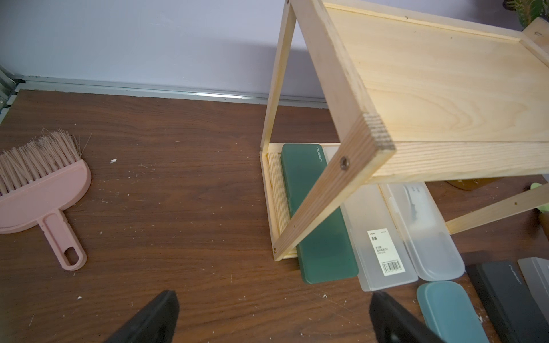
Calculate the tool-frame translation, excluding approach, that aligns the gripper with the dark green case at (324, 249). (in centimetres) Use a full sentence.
The sideways and vertical offset from the gripper's axis to the dark green case at (324, 249) is 6.5 centimetres to the right and 9.7 centimetres down.
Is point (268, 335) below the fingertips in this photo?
Yes.
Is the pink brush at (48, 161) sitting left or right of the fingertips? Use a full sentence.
Compared with the jaws, the pink brush at (48, 161) is off to the left.
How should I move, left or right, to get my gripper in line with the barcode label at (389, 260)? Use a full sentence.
The lateral correction needed for the barcode label at (389, 260) is to the right.
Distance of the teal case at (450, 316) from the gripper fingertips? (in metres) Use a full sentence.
Right now, the teal case at (450, 316) is 0.330 metres from the gripper tips.
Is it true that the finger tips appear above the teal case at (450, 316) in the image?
Yes.
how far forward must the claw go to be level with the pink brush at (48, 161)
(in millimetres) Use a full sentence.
In the pointing direction, the distance still to close between the jaws and the pink brush at (48, 161) is 193 millimetres.
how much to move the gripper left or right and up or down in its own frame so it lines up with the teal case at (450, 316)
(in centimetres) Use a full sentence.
Aligning the claw with the teal case at (450, 316) in gripper coordinates takes 25.0 centimetres to the right and 19.2 centimetres down.
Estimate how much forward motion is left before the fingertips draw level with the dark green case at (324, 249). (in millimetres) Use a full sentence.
For the fingertips to be even with the dark green case at (324, 249), the arm must advance 123 millimetres.
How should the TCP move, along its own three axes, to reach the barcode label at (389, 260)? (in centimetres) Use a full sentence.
In the tool frame, the offset from the fingertips to the barcode label at (389, 260) is 15.4 centimetres to the right, 11.5 centimetres down and 12.3 centimetres forward.
